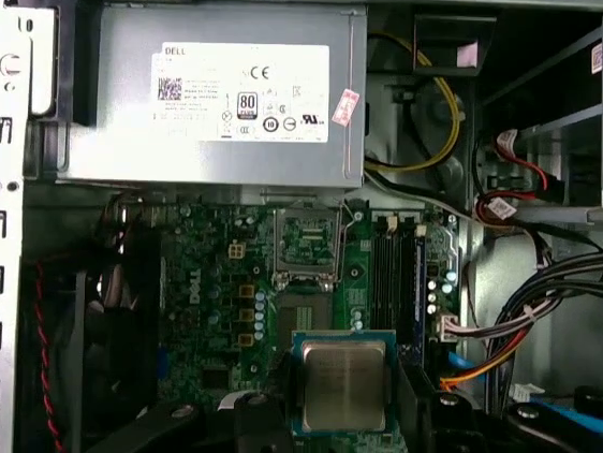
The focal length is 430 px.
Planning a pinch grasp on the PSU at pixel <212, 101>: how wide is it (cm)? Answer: Roughly 7.8 centimetres.
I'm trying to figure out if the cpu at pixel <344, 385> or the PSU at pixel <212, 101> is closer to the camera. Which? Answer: The cpu.
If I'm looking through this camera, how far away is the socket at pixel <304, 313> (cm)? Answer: Roughly 32.3 centimetres.
